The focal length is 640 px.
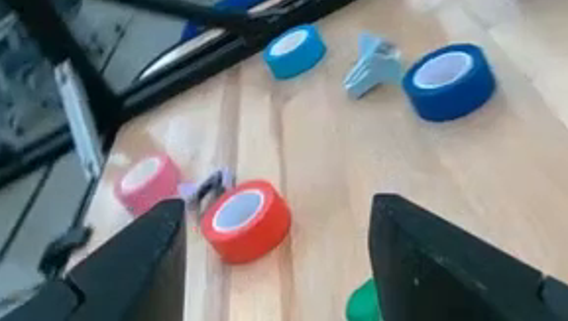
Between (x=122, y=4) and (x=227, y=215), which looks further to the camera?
(x=122, y=4)

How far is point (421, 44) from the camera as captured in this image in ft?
1.869

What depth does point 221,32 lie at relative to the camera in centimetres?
80.9

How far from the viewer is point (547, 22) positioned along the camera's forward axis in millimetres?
493

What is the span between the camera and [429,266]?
86 mm

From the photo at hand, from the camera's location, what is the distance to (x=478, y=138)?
43.1cm

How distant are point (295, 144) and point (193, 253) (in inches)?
5.00

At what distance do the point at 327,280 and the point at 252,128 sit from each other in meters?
0.240

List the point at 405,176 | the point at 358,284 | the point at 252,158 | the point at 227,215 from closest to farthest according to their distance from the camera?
1. the point at 358,284
2. the point at 405,176
3. the point at 227,215
4. the point at 252,158

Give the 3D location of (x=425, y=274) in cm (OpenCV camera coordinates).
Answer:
(1.8, 1.5, 8.7)

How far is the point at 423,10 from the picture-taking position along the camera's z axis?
0.616 m

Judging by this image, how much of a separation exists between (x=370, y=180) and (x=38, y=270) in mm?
369

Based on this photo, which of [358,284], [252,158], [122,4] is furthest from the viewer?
[122,4]

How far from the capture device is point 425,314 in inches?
3.46

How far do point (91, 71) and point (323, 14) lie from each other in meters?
0.292

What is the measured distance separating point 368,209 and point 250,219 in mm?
80

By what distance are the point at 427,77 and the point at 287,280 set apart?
0.179 m

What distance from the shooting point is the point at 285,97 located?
0.625 metres

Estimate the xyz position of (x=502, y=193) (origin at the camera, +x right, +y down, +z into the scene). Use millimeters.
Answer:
(123, 18, 382)

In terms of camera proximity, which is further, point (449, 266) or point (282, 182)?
point (282, 182)

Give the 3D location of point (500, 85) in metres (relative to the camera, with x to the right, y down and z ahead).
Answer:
(0.149, -0.053, 0.462)

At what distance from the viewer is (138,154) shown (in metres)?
0.705

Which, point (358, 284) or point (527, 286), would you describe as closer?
point (527, 286)
